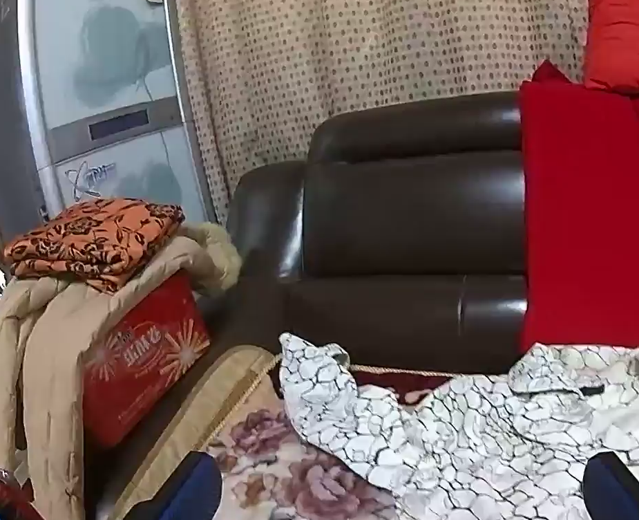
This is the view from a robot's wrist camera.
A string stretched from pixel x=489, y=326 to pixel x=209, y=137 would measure 94.8 centimeters.
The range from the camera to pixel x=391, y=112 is 84.1 centimeters.
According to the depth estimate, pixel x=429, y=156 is 79.0 centimeters from the camera.
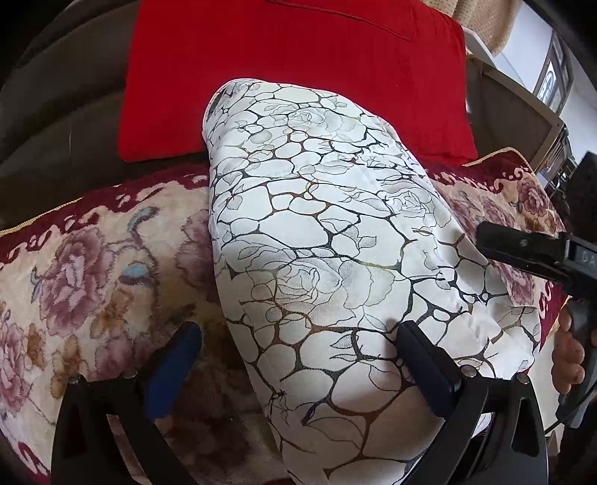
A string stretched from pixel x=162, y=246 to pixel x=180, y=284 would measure 4.8 centimeters.
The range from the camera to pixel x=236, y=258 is 13.5 centimeters.
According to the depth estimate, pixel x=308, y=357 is 10.4 centimeters from the camera.
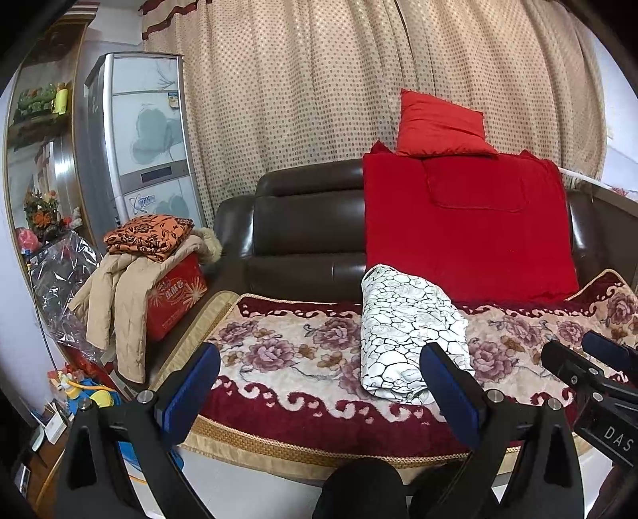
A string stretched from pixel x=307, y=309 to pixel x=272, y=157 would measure 73.3 centimeters.
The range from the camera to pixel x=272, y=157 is 104.4 centimeters.
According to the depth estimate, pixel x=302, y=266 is 85.8 centimeters from the camera.
